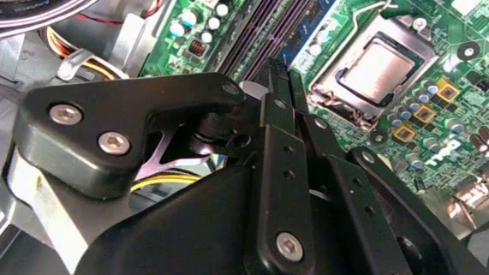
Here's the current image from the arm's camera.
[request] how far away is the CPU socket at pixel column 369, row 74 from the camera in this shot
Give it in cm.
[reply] 19.7 centimeters or so.
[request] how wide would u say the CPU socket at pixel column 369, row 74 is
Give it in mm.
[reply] 66 millimeters or so.
